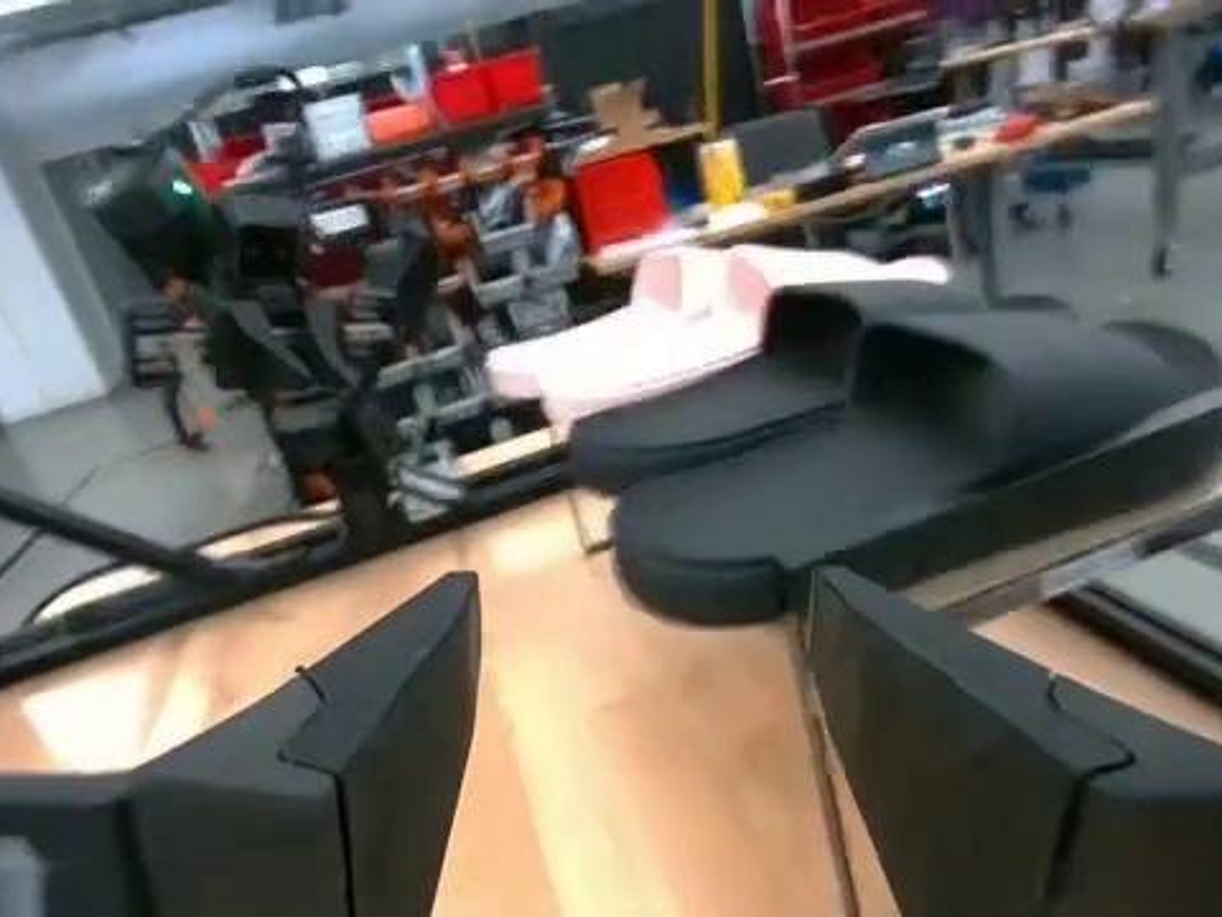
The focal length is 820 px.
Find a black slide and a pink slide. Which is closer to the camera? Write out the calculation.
Black slide: at (958, 467), depth ≈ 25.5 cm
Pink slide: at (688, 327), depth ≈ 50.7 cm
Comparison: 25.5 < 50.7
Answer: black slide
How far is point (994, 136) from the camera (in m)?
2.48
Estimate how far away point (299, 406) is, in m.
0.67
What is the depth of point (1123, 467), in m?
0.25
